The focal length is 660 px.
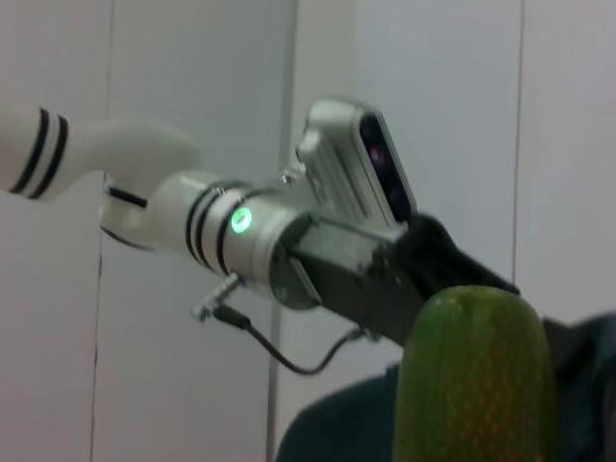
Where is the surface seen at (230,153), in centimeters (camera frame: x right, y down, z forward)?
(-15.0, -15.0, 127.2)

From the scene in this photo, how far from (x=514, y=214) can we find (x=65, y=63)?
2.953 feet

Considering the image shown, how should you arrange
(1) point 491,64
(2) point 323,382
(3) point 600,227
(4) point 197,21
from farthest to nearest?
(4) point 197,21, (2) point 323,382, (1) point 491,64, (3) point 600,227

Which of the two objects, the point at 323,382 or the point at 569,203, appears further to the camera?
the point at 323,382

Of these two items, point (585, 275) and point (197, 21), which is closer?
point (585, 275)

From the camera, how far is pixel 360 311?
328mm

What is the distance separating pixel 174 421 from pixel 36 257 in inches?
15.68

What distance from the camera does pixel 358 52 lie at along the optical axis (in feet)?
3.136

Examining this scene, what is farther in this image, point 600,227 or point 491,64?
point 491,64

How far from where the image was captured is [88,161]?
0.476 m

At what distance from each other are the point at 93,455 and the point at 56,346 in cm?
21.5

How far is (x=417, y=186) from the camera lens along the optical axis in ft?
2.616

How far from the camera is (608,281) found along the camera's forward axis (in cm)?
53.6

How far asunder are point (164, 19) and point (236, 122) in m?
0.231

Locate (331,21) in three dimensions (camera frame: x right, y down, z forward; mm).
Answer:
(37, -333, 1056)

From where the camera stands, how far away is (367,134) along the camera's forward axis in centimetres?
41.2

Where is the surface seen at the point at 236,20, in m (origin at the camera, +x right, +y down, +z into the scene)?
(-0.137, -0.404, 1.273)

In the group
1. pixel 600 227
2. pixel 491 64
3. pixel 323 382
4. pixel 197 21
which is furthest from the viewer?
pixel 197 21

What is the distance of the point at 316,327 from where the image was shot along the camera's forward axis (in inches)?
42.37

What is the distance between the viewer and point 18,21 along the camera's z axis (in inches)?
46.84

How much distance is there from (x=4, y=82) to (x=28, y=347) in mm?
475

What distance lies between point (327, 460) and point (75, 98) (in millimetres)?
1114

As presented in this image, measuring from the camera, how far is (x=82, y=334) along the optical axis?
122.7cm
